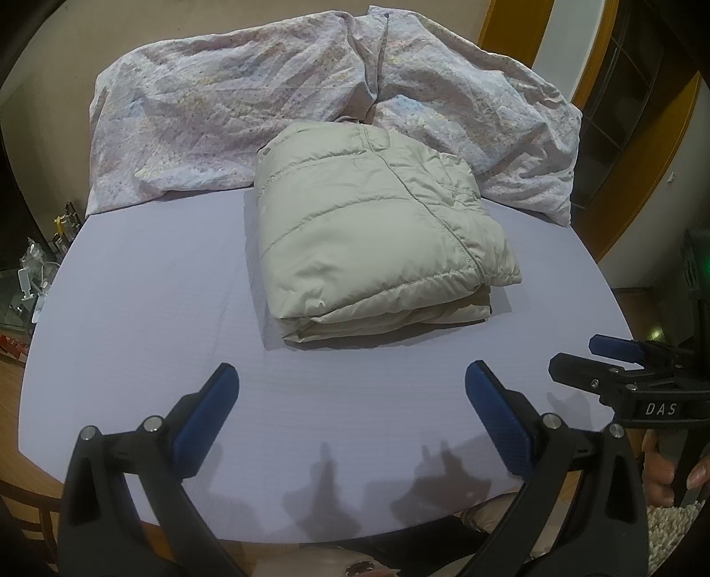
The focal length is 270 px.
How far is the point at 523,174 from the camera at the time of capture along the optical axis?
48.6 centimetres

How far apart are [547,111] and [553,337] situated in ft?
1.711

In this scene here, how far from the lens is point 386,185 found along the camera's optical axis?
0.284 meters

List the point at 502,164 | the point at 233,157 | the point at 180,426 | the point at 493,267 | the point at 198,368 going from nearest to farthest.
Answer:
the point at 180,426, the point at 198,368, the point at 493,267, the point at 233,157, the point at 502,164

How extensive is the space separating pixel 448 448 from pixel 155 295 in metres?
0.388

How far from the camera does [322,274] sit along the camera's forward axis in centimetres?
24.2

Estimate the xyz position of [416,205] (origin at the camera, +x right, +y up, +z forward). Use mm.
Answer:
(67, 89, 274)

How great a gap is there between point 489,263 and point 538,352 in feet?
0.574

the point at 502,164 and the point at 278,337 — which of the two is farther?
the point at 502,164

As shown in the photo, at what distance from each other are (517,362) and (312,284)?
11.16 inches

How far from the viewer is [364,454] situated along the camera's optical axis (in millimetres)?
224

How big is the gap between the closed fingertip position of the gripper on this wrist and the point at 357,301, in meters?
0.113

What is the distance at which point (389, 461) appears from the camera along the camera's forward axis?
0.729 ft

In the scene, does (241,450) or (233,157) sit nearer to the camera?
(241,450)

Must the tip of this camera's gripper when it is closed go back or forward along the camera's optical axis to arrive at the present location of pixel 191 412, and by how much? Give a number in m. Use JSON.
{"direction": "back", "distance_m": 0.059}

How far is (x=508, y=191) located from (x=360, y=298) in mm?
492

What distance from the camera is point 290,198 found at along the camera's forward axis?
27.5cm

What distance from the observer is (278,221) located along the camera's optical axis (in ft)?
0.893

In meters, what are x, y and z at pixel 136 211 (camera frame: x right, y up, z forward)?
(-0.391, 0.142, 0.362)

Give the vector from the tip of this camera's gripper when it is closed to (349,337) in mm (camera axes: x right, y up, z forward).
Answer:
(-3, -18, 167)

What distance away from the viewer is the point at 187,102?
0.309 meters

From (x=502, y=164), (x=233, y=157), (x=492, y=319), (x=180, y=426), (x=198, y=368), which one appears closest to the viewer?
(x=180, y=426)

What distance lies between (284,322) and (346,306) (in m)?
0.061

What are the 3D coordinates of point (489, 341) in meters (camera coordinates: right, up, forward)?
(0.178, -0.067, 0.322)

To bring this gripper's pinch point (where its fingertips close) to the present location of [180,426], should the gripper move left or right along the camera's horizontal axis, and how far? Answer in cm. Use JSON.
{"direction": "left", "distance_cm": 5.3}

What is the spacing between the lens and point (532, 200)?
52.3 centimetres

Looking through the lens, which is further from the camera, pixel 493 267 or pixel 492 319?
pixel 492 319
